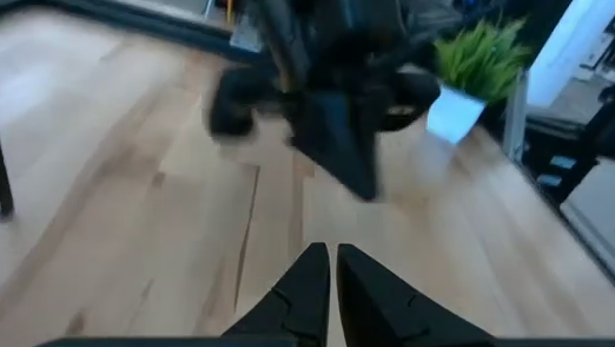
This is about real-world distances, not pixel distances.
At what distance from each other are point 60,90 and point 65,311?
269 millimetres

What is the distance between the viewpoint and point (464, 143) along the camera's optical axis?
1.886 ft

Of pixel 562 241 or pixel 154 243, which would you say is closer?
pixel 154 243

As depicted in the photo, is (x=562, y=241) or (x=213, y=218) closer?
(x=213, y=218)

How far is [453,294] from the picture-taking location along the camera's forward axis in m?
0.305

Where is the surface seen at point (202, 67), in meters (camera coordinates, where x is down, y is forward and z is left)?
(-0.145, 0.532, 0.146)

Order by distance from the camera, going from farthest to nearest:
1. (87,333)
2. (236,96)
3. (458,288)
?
(458,288)
(236,96)
(87,333)

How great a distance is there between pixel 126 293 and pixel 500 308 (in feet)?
0.921

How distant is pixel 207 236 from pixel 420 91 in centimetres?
20.8

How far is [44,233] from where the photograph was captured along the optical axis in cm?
24.2

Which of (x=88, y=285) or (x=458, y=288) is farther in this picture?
(x=458, y=288)

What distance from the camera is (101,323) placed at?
8.08 inches

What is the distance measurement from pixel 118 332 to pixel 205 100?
0.306m

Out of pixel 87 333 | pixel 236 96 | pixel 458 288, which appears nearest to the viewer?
pixel 87 333

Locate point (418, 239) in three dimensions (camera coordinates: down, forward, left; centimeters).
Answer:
(6.1, 35.1, -10.2)

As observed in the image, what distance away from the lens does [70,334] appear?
196 mm

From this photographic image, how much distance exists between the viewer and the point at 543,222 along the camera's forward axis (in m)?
0.445

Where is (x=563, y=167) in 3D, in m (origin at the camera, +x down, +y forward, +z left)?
(-0.011, 0.701, -0.466)

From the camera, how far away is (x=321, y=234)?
32.0cm

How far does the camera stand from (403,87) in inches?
12.32

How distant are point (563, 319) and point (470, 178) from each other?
202 millimetres

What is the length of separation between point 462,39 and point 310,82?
0.347 meters

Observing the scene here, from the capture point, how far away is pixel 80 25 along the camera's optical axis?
535mm
